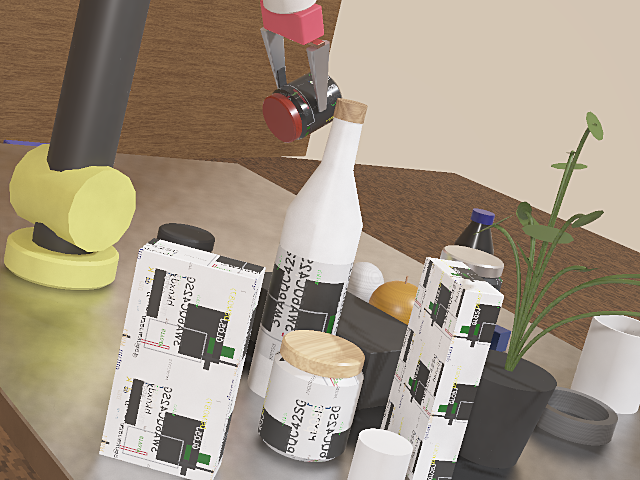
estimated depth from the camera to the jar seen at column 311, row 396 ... 91.8 cm
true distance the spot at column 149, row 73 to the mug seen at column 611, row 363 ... 440.5 cm
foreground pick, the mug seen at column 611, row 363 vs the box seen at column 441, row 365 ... the box
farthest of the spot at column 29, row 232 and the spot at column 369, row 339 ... the spot at column 29, row 232
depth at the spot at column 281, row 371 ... 93.0 cm
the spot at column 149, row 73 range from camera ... 535.5 cm
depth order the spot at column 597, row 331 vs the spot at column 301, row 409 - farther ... the spot at column 597, row 331
